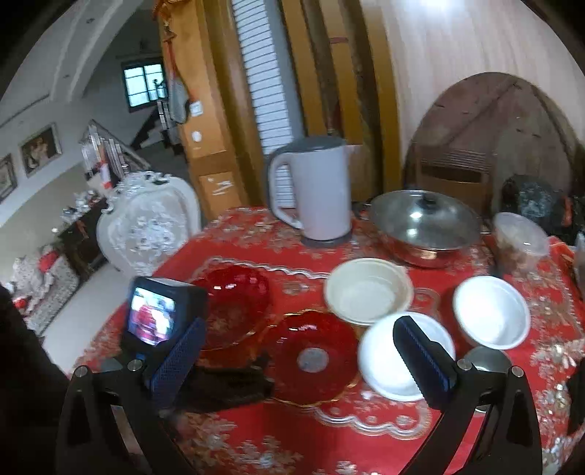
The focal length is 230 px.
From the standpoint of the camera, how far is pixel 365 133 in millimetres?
1005

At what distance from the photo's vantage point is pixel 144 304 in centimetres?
15.2

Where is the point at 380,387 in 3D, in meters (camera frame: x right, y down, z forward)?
(0.100, 0.167, 0.225)

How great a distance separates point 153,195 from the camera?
0.791 m

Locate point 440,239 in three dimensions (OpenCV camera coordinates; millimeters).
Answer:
(346, -28, 473)

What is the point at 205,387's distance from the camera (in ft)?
0.454

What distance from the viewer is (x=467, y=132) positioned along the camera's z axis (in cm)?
69.8

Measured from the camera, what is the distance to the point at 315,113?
908 millimetres

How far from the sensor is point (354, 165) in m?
0.980

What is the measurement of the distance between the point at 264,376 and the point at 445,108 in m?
1.141

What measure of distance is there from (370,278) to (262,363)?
27.4 centimetres

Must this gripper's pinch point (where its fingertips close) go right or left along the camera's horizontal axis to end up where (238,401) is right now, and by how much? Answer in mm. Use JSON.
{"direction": "left", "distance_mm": 50}

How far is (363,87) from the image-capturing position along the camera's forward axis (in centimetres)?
80.3

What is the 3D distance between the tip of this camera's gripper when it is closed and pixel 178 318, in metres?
0.088

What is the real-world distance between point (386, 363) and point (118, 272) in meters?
3.008

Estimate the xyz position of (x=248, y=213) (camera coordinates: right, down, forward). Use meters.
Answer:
(-0.178, -0.134, 0.784)

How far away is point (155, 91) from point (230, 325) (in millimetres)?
5072

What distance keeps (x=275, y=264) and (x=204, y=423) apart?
0.373 metres

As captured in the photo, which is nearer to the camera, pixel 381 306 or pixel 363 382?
pixel 363 382

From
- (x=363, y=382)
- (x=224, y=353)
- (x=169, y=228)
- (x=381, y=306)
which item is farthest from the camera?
(x=169, y=228)

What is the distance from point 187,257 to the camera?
2.029 feet

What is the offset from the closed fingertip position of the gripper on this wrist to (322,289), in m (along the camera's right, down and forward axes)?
(0.046, 0.039, 0.305)

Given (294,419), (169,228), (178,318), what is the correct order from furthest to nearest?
(169,228) > (294,419) > (178,318)

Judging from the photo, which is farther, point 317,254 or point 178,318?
point 317,254

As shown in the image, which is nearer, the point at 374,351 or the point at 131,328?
the point at 131,328

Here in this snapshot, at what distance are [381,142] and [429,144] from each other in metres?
0.242

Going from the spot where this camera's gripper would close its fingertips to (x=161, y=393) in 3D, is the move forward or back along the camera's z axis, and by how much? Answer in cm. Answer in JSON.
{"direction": "back", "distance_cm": 6.7}
